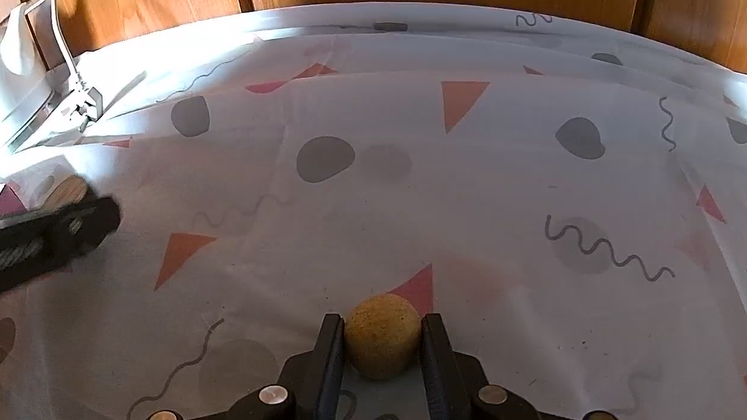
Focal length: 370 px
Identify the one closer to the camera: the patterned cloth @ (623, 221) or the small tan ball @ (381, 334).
Should be the small tan ball.

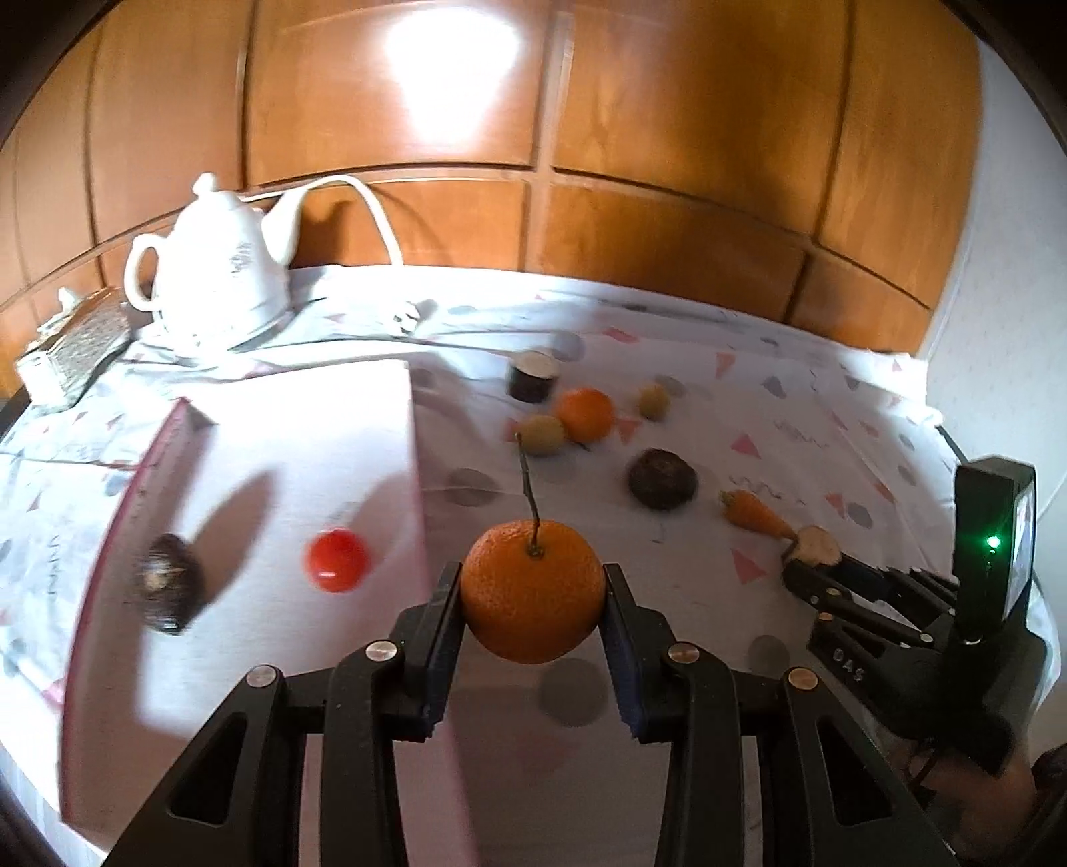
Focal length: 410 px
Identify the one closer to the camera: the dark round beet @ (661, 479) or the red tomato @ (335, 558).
Should be the red tomato.

